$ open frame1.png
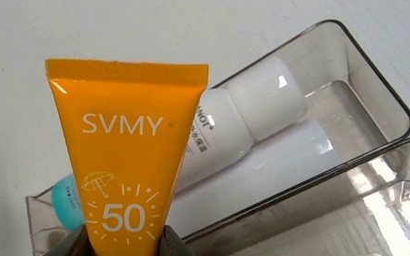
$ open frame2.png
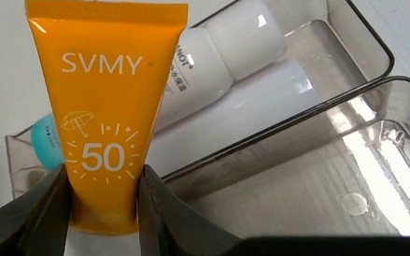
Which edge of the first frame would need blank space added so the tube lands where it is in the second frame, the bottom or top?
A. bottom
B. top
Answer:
A
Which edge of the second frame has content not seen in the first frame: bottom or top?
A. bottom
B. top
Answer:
A
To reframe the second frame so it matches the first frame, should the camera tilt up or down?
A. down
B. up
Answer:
B
